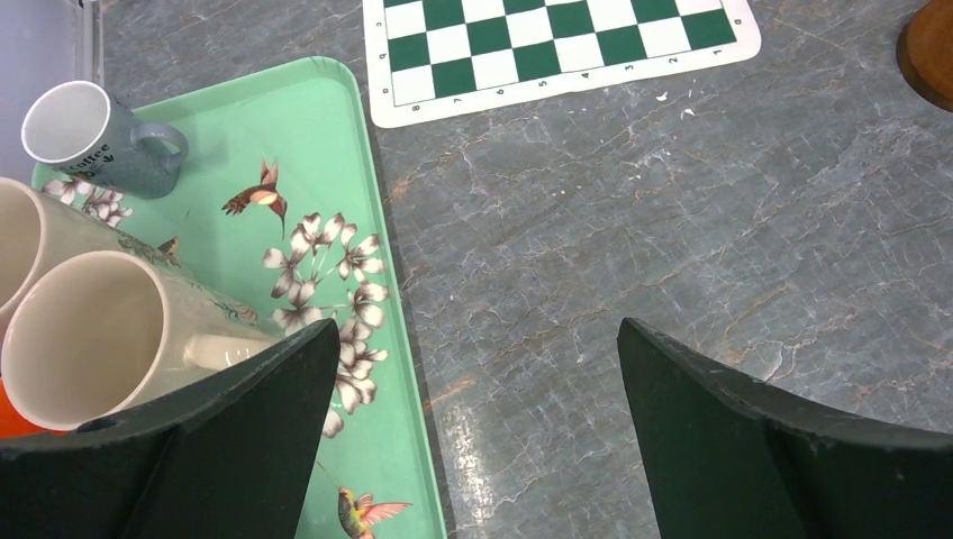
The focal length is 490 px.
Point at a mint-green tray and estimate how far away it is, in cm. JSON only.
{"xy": [282, 115], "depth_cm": 43.6}
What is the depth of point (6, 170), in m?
0.441
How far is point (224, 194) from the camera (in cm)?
42.0
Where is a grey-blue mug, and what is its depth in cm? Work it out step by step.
Pixel: (84, 135)
Endpoints: (85, 180), (123, 105)
Size in the image = sqrt((123 - 85)^2 + (180 - 105)^2) = 84 px
True size: about 6.3 cm
Depth = focal length * true size / size in the image = 490 * 6.3 / 84 = 36.8 cm
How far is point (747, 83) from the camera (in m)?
0.396
